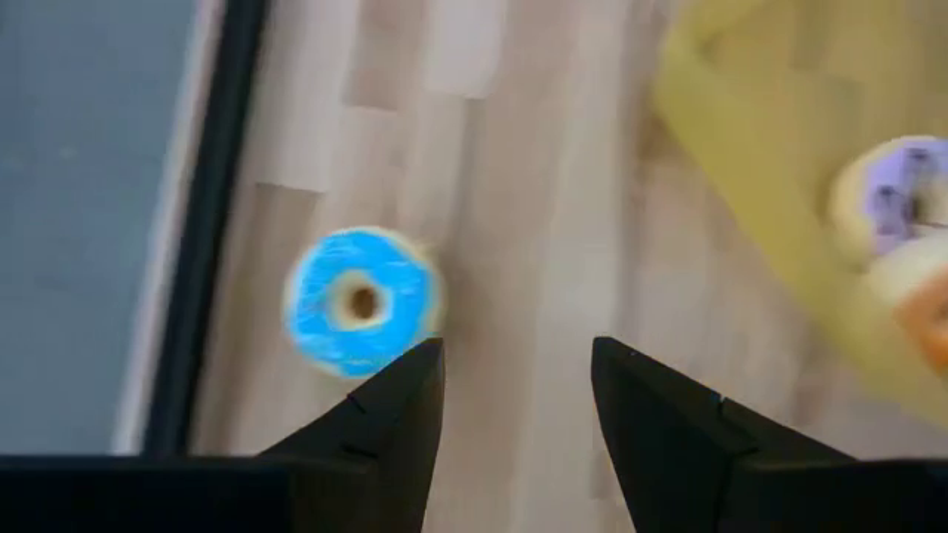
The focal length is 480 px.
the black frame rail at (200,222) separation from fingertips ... 0.228 meters
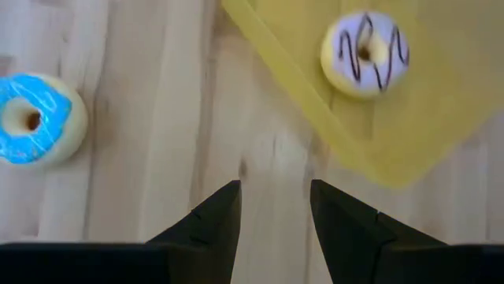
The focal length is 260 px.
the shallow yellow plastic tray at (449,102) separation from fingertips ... 0.261 meters
